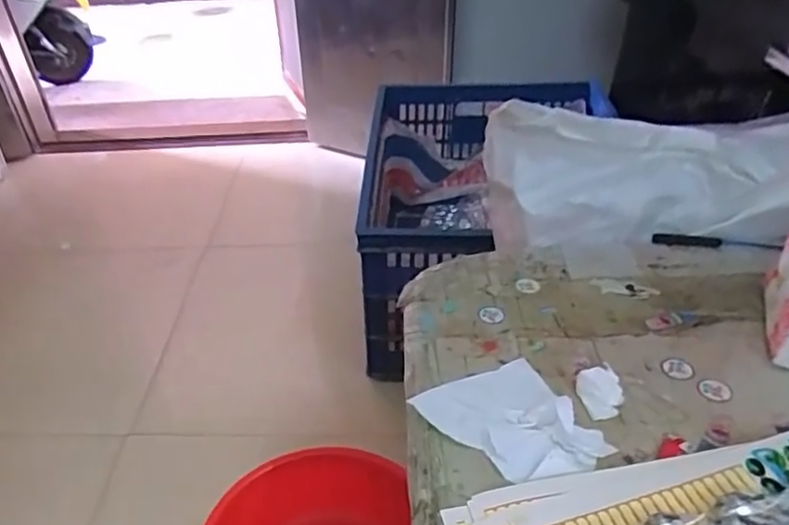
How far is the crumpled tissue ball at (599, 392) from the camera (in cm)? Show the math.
Opposite edges: (599, 366), (599, 420)
Physical size ≈ 4.7 cm
Size in the image = 420 - 366 = 54 px
Focal length ≈ 600 px
Distance from the camera = focal length · physical size / size in the image = 600 · 4.7 / 54 = 52.2 cm
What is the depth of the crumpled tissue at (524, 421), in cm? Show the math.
Opposite edges: (408, 401), (616, 450)
Physical size ≈ 17.9 cm
Size in the image = √((616 - 408)² + (450 - 401)²) = 214 px
Distance from the camera = focal length · physical size / size in the image = 600 · 17.9 / 214 = 50.2 cm
